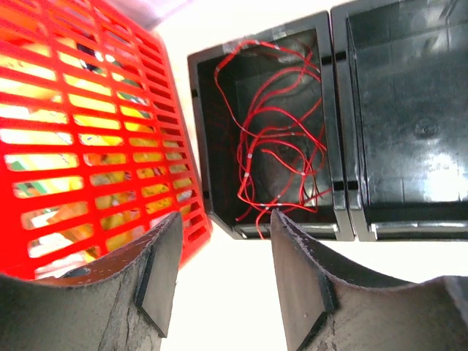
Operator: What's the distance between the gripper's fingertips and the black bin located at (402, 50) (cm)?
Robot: 21.4
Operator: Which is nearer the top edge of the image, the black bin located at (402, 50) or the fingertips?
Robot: the black bin located at (402, 50)
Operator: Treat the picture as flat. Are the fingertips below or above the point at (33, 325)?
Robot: above
